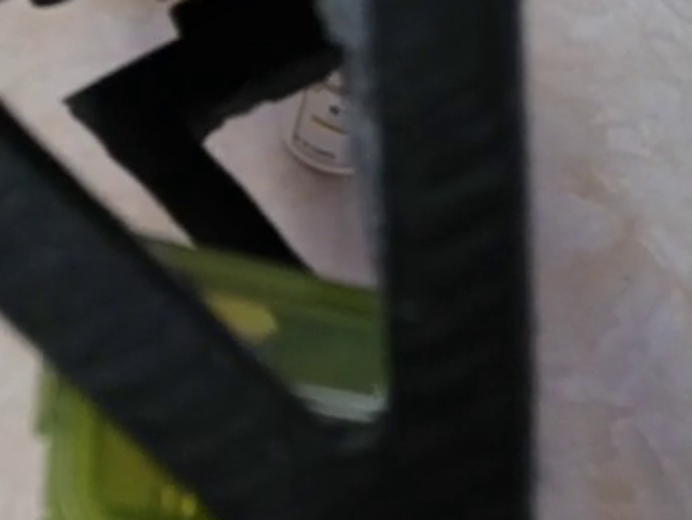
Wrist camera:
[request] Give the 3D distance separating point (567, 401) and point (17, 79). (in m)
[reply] 0.194 metres
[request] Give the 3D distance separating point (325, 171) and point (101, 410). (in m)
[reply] 0.256 metres
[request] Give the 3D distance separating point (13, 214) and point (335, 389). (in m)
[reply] 0.033 metres
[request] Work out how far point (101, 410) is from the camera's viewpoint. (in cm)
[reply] 6.7 centimetres
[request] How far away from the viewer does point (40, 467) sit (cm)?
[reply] 23.7 centimetres
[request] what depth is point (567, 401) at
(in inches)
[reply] 11.3 inches
